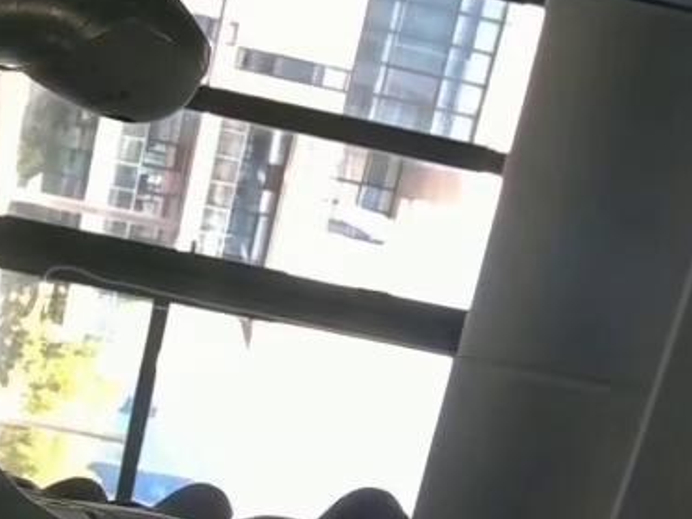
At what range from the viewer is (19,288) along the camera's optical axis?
1.806 metres

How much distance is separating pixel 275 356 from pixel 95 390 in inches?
17.85

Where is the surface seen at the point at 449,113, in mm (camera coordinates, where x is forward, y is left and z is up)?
(1815, -215, 315)

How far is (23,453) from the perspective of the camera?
191.2 cm

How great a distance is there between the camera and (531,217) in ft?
5.463

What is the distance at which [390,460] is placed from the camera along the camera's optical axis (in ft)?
6.515

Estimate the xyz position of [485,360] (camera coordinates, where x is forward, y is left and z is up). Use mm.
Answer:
(1715, -278, -211)

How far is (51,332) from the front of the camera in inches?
72.56

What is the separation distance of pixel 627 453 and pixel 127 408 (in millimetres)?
1134

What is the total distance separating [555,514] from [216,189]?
103.1 centimetres

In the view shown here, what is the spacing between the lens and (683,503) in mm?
1839

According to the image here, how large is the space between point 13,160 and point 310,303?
2.481 ft

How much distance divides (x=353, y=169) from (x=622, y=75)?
1.825ft

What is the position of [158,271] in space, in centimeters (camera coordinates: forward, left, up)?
(179.8, 43.3, -2.7)

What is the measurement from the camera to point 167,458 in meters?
1.944

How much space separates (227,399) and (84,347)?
1.215 feet

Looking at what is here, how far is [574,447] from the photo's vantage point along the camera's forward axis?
1.776m

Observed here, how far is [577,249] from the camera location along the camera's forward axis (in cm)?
168.8
